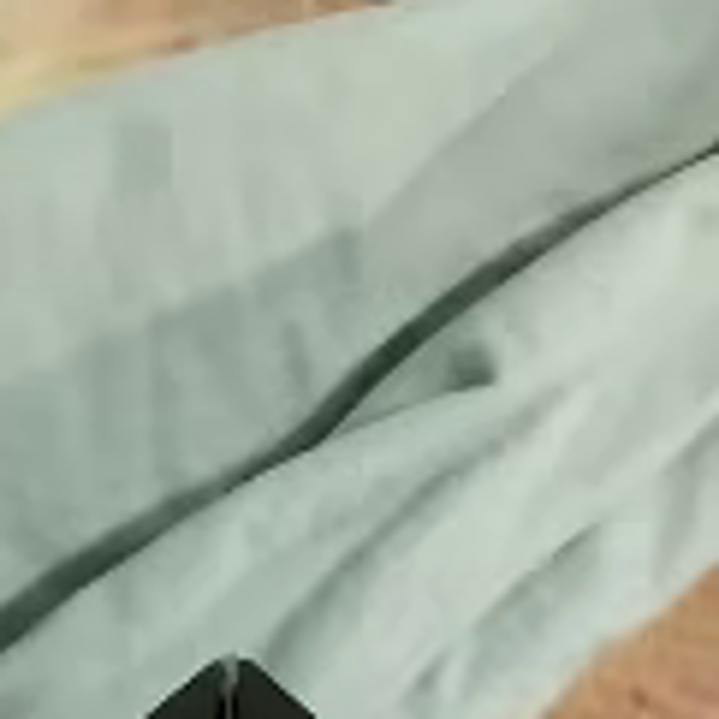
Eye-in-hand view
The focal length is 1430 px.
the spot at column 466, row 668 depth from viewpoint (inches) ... 12.9
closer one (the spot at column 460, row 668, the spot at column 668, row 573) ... spot at column 460, row 668
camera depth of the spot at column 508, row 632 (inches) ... 13.3
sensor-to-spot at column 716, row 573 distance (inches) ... 15.8
